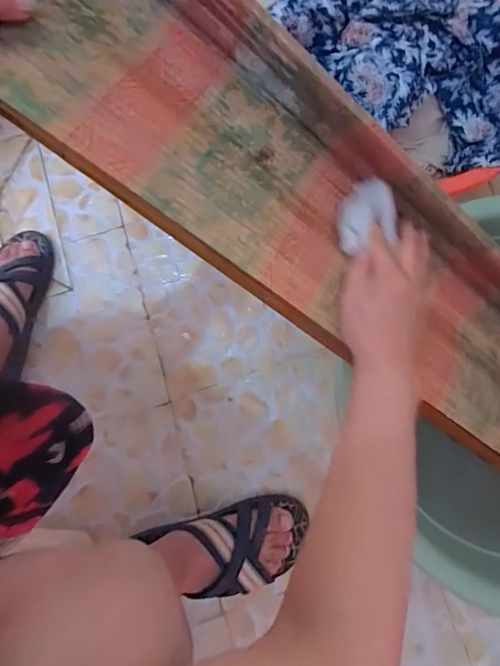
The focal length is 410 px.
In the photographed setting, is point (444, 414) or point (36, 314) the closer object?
point (444, 414)

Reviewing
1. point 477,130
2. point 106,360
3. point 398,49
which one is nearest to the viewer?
point 398,49

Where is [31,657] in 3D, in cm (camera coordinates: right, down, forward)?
(-8.9, 13.3, 21.2)

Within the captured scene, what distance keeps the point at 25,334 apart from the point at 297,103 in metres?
0.54

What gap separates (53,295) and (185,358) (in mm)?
236

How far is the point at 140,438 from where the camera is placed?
26.49 inches

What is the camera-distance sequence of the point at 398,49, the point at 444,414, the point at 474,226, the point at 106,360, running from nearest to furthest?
the point at 474,226, the point at 444,414, the point at 398,49, the point at 106,360

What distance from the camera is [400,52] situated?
482 millimetres

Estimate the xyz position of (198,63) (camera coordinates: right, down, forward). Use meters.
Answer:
(-0.045, -0.242, 0.340)

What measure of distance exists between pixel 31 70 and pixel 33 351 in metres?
0.48

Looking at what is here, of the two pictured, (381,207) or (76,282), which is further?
(76,282)

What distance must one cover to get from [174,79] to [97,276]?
0.41m

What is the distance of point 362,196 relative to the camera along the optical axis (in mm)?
380

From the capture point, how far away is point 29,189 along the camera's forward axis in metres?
0.71

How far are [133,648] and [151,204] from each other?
0.885 feet

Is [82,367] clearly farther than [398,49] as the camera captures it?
Yes

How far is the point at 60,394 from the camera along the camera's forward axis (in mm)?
502

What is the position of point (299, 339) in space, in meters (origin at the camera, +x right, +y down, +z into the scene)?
(0.080, 0.002, 0.631)

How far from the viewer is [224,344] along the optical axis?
659mm

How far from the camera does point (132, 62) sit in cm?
32.0

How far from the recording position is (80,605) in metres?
0.23

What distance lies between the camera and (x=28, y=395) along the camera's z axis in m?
0.49
